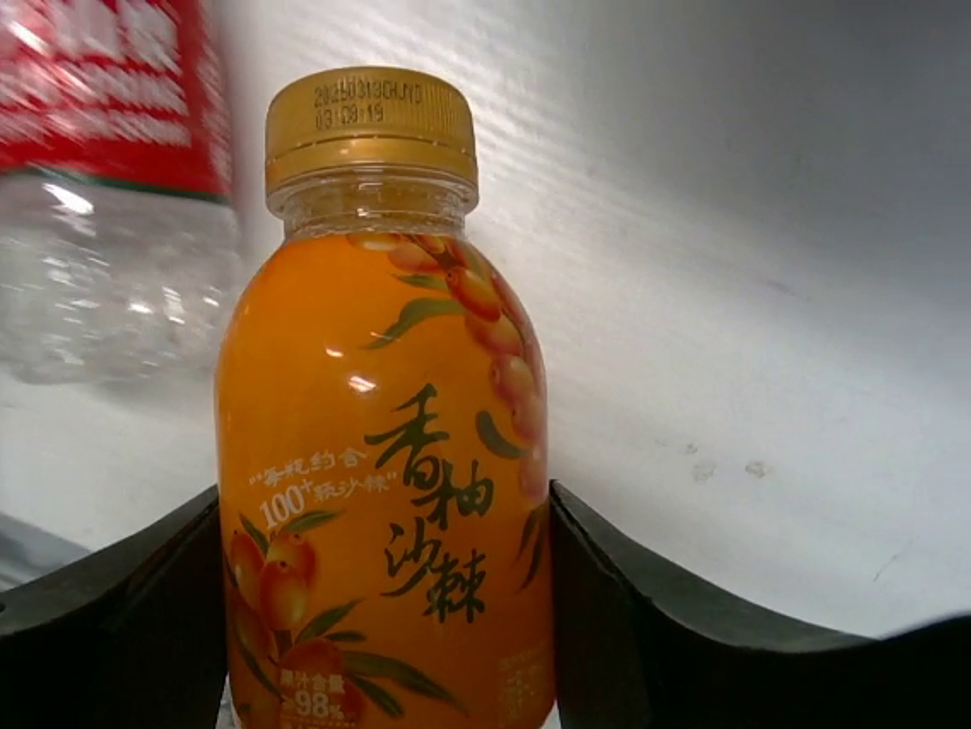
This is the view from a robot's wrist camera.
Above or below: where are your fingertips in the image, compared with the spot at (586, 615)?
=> above
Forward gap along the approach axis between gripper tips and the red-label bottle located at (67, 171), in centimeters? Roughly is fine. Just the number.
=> 4
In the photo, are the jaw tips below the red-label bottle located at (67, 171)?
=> yes
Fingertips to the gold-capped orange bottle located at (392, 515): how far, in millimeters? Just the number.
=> 51
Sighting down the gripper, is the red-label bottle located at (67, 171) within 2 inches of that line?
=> no
